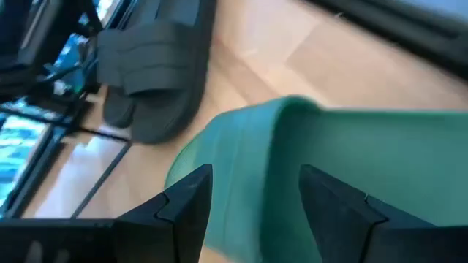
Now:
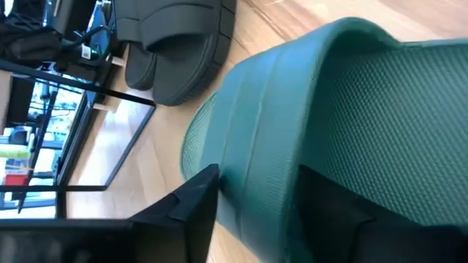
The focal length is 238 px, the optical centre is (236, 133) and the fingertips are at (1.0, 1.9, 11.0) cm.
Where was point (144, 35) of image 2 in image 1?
[127, 84]
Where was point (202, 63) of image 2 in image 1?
[180, 111]
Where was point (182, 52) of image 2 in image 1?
[160, 100]
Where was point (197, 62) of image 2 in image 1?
[175, 110]
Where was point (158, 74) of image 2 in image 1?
[137, 116]
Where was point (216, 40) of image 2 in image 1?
[191, 95]
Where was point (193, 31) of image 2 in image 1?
[173, 87]
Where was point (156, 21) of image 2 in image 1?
[142, 76]
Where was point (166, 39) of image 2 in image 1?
[148, 91]
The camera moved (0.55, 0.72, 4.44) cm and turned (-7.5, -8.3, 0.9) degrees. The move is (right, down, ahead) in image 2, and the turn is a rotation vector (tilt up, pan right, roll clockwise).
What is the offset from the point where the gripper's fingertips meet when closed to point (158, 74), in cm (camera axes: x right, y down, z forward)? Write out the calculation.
Same point in image 1: (137, 116)
Lens distortion: small
Corrected for the turn = (137, 116) rotated by (7.5, 8.3, -0.9) degrees = (174, 87)
Disparity in x = 174 − 158 = 16 px
Pixels from centre = 174 − 236 = -62 px
Depth = (focal length × move right − pixels from centre × move ahead) ÷ disparity = (238 × 0.55 − (-62) × 4.44) ÷ 16 = (130.9 − (-275.28)) ÷ 16 = 406.18 ÷ 16 = 25.4 cm
Right of the camera = (x − centre x) × depth ÷ focal length = (158 − 236) × 25.4 ÷ 238 = -8.3 cm
Down from the camera = (y − centre y) × depth ÷ focal length = (74 − 133) × 25.4 ÷ 238 = -6.3 cm
From the fingertips = (right, down, depth) − fingertips = (-8.3, -6.3, 25.4) − (1.0, 1.9, 11.0) = (-9.3, -8.2, 14.4) cm
Between the fingers? no
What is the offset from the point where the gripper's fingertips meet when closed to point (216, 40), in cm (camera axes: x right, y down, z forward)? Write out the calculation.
Same point in image 1: (191, 95)
Lens distortion: small, but there's too little parallax to triangulate reliably
Estimated depth ≈ 20.5 cm
Right of the camera = (x − centre x) × depth ÷ focal length = (216 − 236) × 20.5 ÷ 238 = -1.7 cm
Down from the camera = (y − centre y) × depth ÷ focal length = (40 − 133) × 20.5 ÷ 238 = -8.0 cm
From the fingertips = (right, down, depth) − fingertips = (-1.7, -8.0, 20.5) − (1.0, 1.9, 11.0) = (-2.7, -9.9, 9.5) cm
Between the fingers? no
